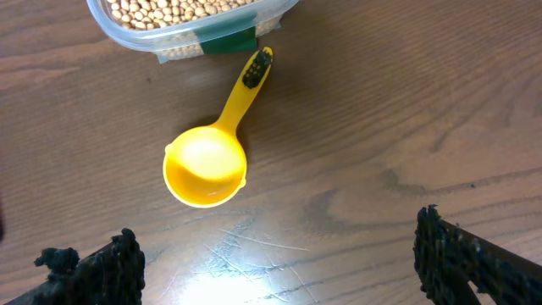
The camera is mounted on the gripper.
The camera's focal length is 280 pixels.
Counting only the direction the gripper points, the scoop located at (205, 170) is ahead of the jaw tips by 13 centimeters.
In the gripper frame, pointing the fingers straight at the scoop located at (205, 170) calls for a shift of 5 centimeters to the left and 4 centimeters down.
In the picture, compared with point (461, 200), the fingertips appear lower.
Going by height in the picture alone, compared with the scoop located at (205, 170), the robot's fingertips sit lower.
